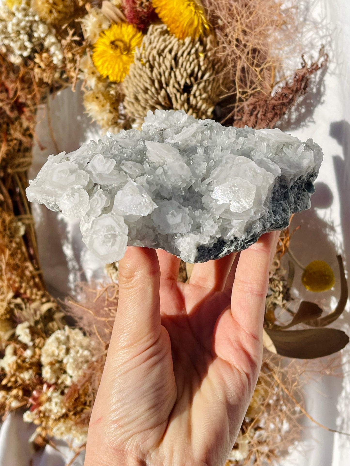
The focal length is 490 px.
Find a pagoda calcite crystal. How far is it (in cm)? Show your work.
Pixel: (180, 187)
Edges: (29, 196), (316, 175)
Size in the image = √((316 − 29)² + (196 − 175)²) = 288 px
Actual size ≈ 12.9 cm
Depth = focal length × actual size ÷ size in the image = 490 × 12.9 ÷ 288 = 21.9 cm
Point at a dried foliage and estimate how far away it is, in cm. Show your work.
Pixel: (273, 102)
Edges: (225, 123), (326, 63)
Size in the image = √((326 − 225)² + (123 − 63)²) = 117 px
Actual size ≈ 7.9 cm
Depth = focal length × actual size ÷ size in the image = 490 × 7.9 ÷ 117 = 33.1 cm
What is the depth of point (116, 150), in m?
0.223
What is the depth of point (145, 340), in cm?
23.7
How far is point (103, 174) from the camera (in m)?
0.208
